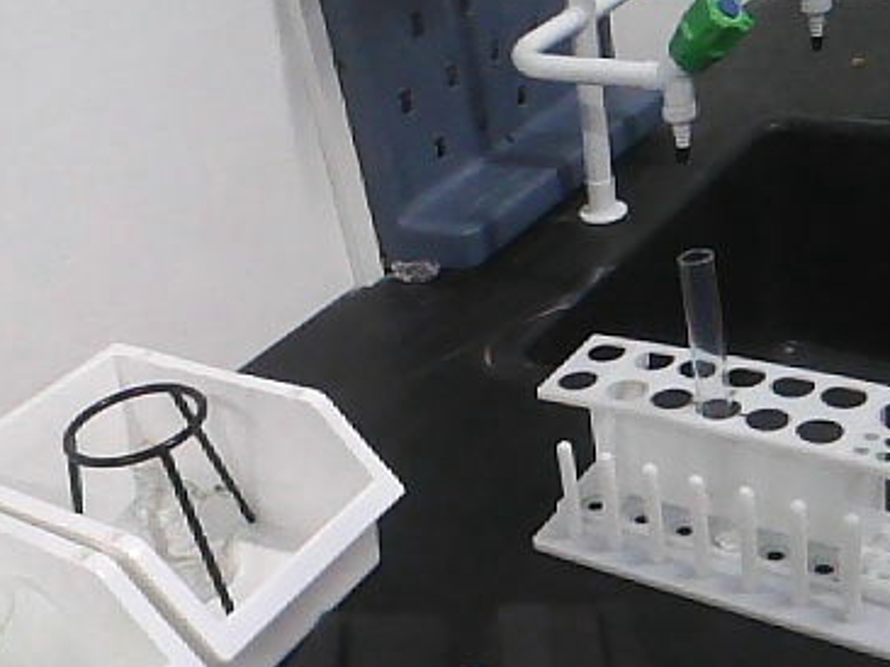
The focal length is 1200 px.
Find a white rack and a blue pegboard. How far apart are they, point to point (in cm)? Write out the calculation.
White rack: pixel (745, 500), depth ~ 63.4 cm
Blue pegboard: pixel (468, 144), depth ~ 111.1 cm
Gap in the image plane ~ 32.3 cm
Depth gap = 111.1 - 63.4 = 47.7 cm
Straight-line distance = sqrt(gap in the image plane**2 + depth gap**2) = sqrt(32.3**2 + 47.7**2) = 57.6 cm
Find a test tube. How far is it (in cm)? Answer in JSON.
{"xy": [696, 266], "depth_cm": 67.1}
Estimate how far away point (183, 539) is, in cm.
72.2
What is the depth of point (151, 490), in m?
0.707
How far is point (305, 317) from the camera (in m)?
1.053
